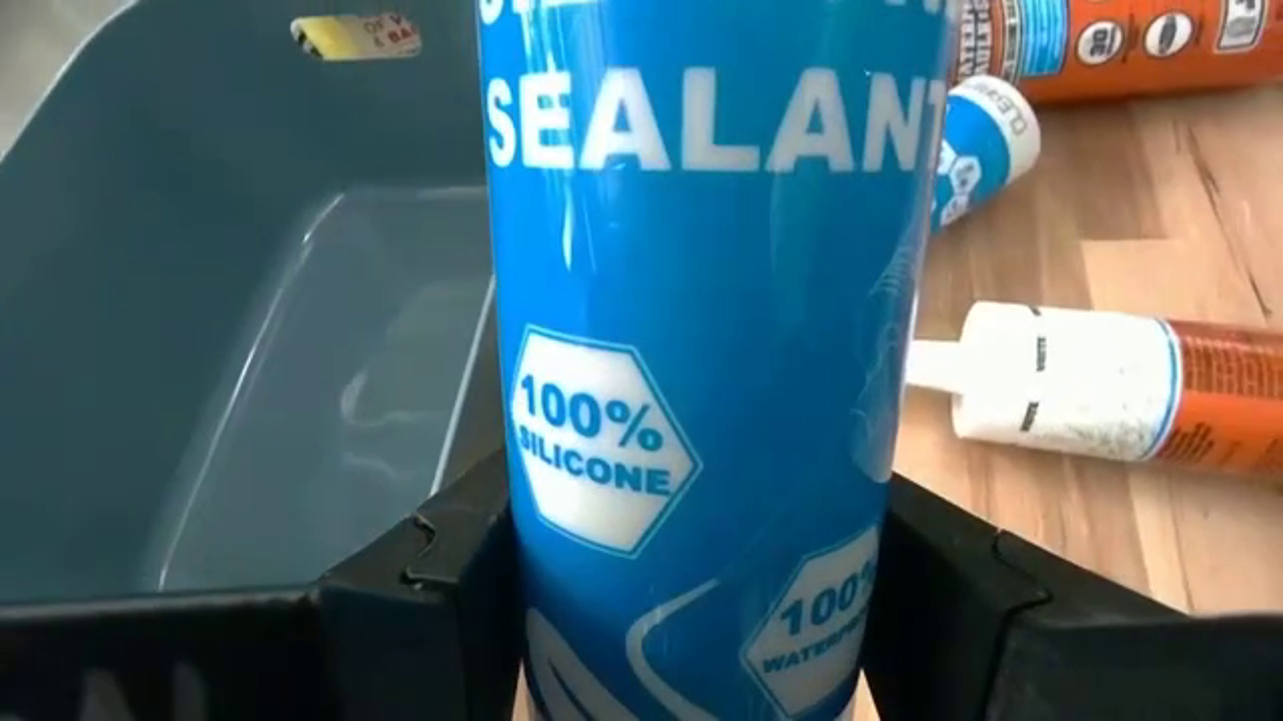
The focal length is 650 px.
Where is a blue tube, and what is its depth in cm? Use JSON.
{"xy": [714, 127], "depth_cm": 5.3}
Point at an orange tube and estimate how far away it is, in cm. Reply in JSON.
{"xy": [1075, 49], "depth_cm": 26.3}
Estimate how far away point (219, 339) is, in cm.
30.8
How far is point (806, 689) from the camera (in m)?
0.07
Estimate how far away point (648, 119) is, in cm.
5.3
